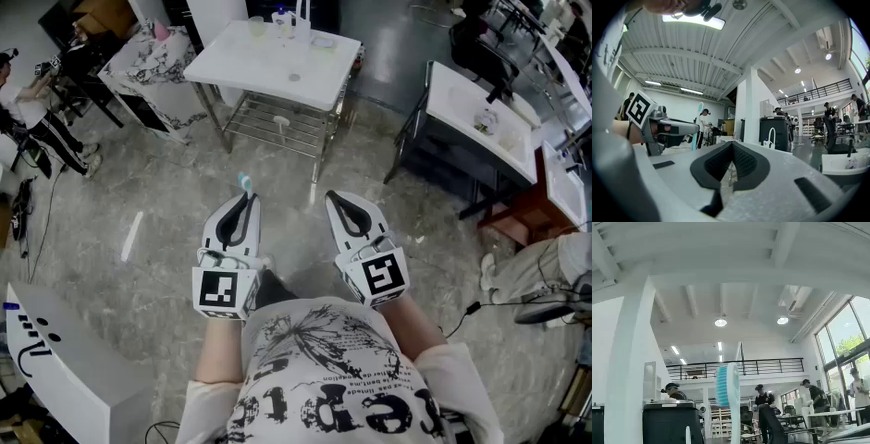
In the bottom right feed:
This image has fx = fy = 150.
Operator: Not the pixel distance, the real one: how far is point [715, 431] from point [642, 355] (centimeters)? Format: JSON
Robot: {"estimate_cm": 571.7}
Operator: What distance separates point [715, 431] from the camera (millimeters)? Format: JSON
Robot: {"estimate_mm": 5418}
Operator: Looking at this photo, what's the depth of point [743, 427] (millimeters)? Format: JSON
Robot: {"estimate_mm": 3407}
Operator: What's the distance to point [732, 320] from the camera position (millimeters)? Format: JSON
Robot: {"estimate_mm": 7845}
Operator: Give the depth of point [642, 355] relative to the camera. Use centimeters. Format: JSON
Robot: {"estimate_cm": 127.8}
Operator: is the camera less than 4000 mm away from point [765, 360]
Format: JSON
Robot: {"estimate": false}
